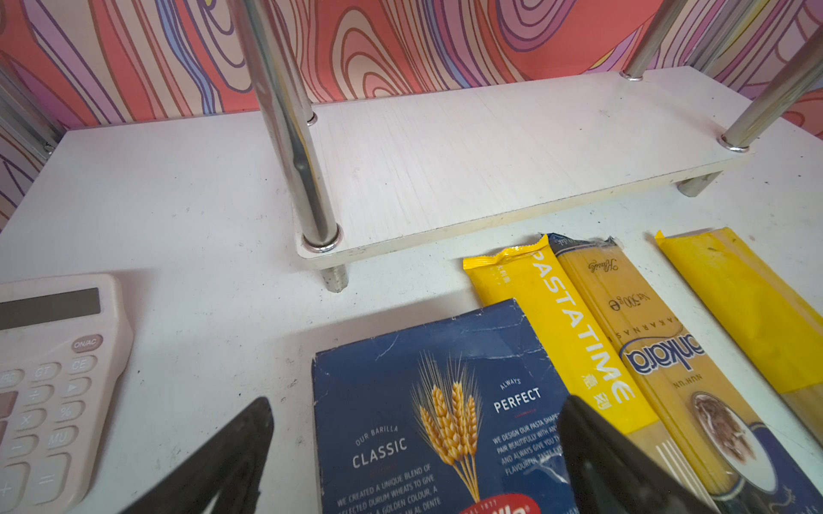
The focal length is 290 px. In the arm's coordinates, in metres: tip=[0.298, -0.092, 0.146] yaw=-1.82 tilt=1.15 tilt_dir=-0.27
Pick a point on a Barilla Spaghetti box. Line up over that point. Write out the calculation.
Barilla Spaghetti box: pixel (438, 400)
Where the gripper would land: (404, 448)
Error right in the picture ≈ 0.018 m
Error up in the picture ≈ 0.021 m
Picture right, in the arm's axes = (cos(yaw), sin(yaw)) = (cos(-1.82), sin(-1.82)) = (-0.247, -0.969)
Picture up, in the arm's axes = (-sin(yaw), cos(yaw)) = (0.969, -0.247)
Move = error right × picture right + error up × picture up = 0.018 × (-0.247, -0.969) + 0.021 × (0.969, -0.247) = (0.016, -0.023) m
Goal = tip + move = (0.298, -0.092) + (0.016, -0.023) = (0.314, -0.115) m
Distance to move = √(0.016² + (-0.023)²) = 0.028 m
Lined up before moving (within 0.02 m)? 0.028 ≥ 0.02, so no
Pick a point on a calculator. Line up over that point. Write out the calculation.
Calculator: pixel (73, 329)
Where the gripper would land: (404, 448)
Error right in the picture ≈ -0.243 m
Error up in the picture ≈ 0.074 m
Picture right, in the arm's axes = (cos(yaw), sin(yaw)) = (cos(-1.82), sin(-1.82)) = (-0.247, -0.969)
Picture up, in the arm's axes = (-sin(yaw), cos(yaw)) = (0.969, -0.247)
Move = error right × picture right + error up × picture up = -0.243 × (-0.247, -0.969) + 0.074 × (0.969, -0.247) = (0.132, 0.217) m
Goal = tip + move = (0.298, -0.092) + (0.132, 0.217) = (0.430, 0.125) m
Distance to move = √(0.132² + 0.217²) = 0.254 m
Lined up before moving (within 0.02 m)? 0.254 ≥ 0.02, so no
